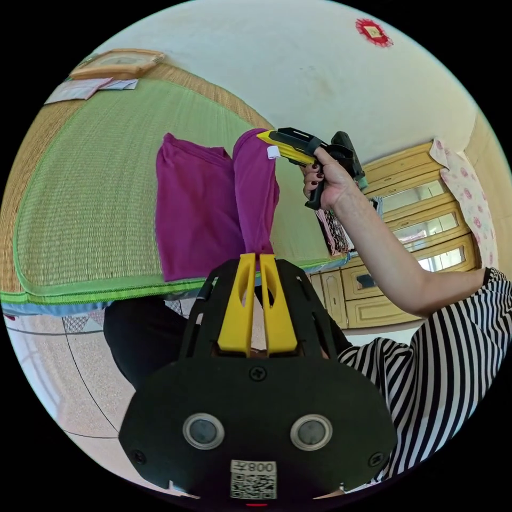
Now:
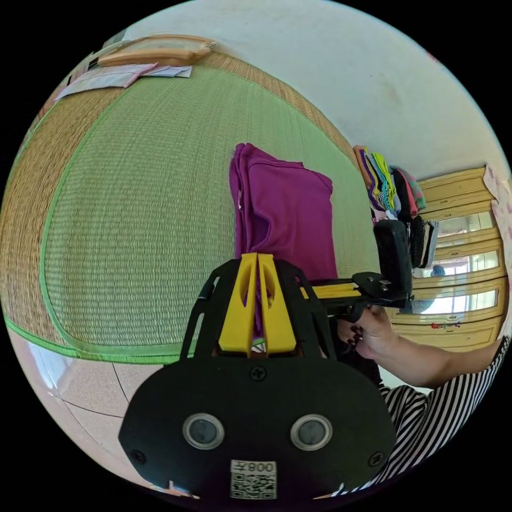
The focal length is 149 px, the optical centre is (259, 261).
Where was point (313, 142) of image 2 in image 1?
[241, 132]
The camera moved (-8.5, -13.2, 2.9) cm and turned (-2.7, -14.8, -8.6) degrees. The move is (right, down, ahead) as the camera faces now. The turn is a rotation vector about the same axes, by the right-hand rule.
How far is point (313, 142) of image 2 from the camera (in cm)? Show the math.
Match in image 1: (241, 132)
Lens distortion: too large to triangulate
Depth by eye ≈ 50.3 cm
